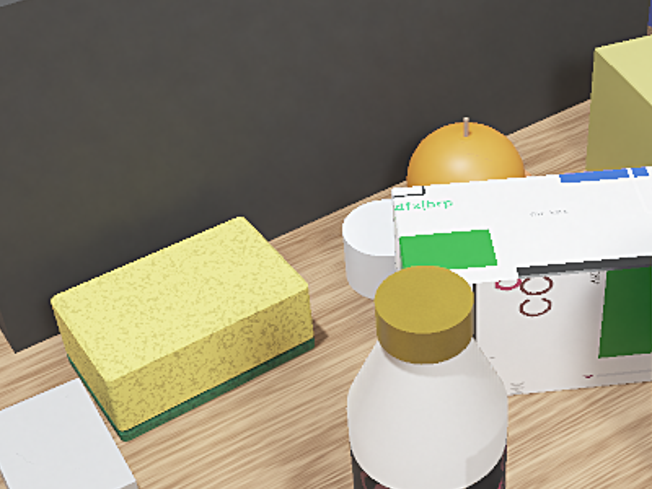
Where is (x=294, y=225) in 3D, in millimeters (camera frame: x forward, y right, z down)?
(617, -16, -10)

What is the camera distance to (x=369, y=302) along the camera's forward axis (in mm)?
572

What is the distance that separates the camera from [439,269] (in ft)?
1.188

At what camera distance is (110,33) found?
0.500 metres

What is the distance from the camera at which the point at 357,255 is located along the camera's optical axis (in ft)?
1.838

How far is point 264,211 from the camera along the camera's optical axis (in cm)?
60.1

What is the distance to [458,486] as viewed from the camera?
37.1cm

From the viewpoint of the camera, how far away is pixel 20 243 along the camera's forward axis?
1.750 feet

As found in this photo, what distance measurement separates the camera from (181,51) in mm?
523

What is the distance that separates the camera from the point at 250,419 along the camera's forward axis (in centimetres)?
52.1
